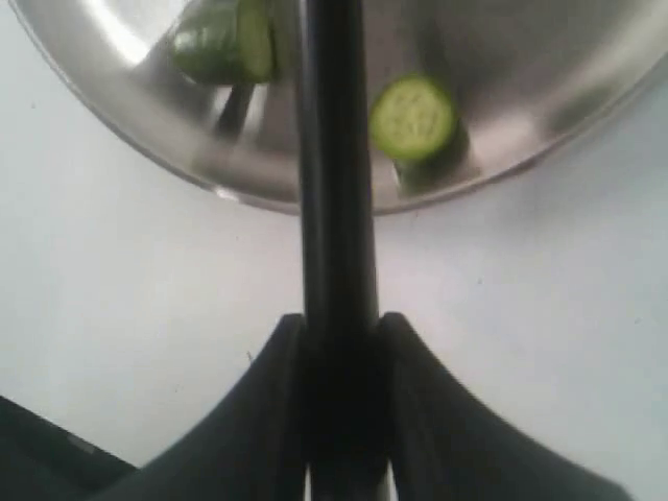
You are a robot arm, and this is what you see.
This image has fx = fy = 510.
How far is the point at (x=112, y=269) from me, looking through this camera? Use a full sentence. From the lens, the point at (x=112, y=269) is about 229 millimetres away.
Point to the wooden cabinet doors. I'd need a view that shows the wooden cabinet doors, and this one doesn't.
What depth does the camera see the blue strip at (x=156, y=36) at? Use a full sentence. I don't see the blue strip anywhere in the frame.
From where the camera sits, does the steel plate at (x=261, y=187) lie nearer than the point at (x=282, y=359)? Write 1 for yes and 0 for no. 0
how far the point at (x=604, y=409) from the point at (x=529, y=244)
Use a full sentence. A string stretched from the point at (x=604, y=409) to the point at (x=529, y=244) would measure 67 millimetres.
